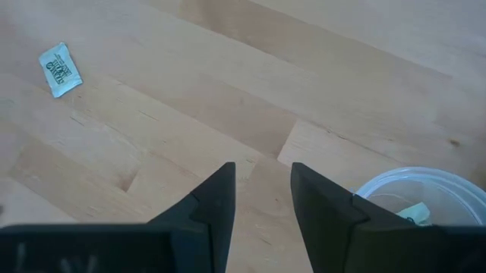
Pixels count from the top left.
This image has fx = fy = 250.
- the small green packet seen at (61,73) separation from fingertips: 28.6 cm
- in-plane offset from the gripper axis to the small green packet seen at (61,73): 21.5 cm left, 2.6 cm up
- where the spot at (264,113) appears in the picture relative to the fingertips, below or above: above
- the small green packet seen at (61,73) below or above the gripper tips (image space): above
